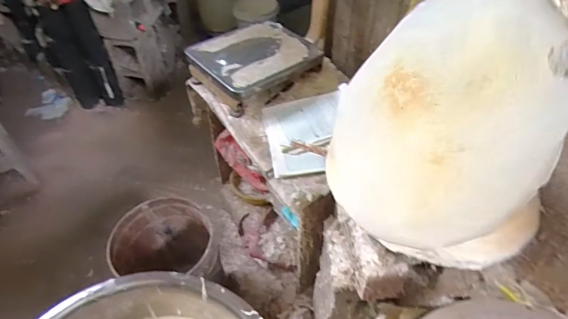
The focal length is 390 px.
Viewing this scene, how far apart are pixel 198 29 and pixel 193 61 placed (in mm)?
1265

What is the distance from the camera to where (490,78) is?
0.489 metres

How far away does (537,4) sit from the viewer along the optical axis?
455 mm

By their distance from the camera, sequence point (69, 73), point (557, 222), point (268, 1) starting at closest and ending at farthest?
point (557, 222) < point (69, 73) < point (268, 1)

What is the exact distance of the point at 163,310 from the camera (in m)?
0.852

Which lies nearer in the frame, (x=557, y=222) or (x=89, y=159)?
(x=557, y=222)

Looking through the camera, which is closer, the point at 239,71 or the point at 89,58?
the point at 239,71

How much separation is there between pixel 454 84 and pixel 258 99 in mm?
693

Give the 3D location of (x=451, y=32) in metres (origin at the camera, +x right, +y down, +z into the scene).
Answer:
(0.236, -0.180, 0.548)

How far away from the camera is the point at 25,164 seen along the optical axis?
1658mm

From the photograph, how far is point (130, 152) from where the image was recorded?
6.367ft

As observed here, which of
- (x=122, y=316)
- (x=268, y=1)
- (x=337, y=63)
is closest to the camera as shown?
(x=122, y=316)

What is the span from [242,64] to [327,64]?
28.5 cm

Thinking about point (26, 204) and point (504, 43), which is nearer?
point (504, 43)

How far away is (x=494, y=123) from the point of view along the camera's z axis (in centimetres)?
46.2

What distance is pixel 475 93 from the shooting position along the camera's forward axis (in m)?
0.501

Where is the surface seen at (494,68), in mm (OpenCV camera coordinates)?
(265, -114, 486)

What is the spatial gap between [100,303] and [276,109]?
644 mm

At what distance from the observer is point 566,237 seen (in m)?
0.922

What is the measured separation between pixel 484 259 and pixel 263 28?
90.9cm

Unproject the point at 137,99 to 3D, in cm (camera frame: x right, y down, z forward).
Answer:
(-75.5, -30.9, 200.0)

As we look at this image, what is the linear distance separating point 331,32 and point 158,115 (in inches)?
41.87

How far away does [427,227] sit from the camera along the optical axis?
48.1 centimetres
